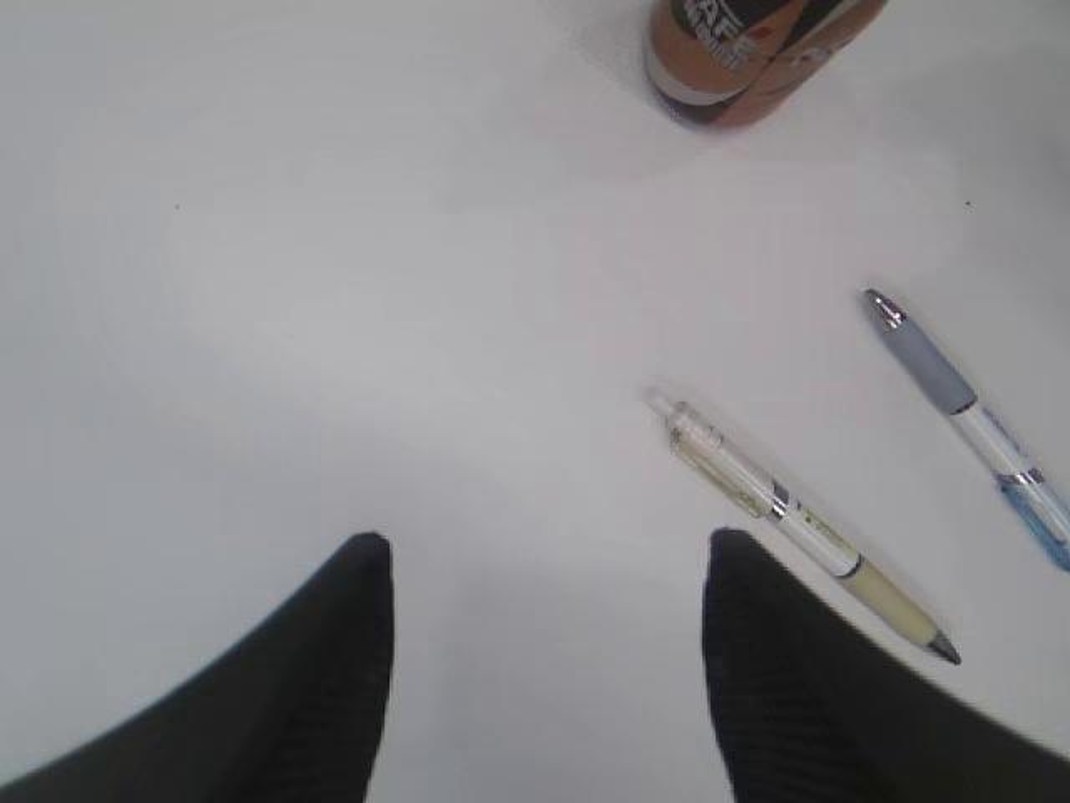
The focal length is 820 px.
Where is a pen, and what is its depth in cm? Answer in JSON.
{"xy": [704, 447], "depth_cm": 28.6}
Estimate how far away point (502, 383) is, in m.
0.28
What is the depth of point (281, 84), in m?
0.28
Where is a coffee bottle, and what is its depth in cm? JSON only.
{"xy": [726, 59], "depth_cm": 25.2}
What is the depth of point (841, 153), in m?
0.31
